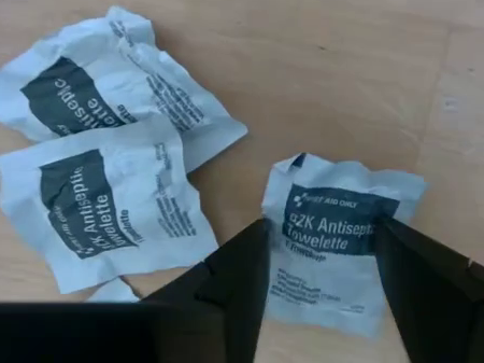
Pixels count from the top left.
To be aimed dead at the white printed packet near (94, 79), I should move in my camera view up.
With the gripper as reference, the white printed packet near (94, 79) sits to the left.
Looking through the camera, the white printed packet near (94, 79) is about ninety-two millimetres away.
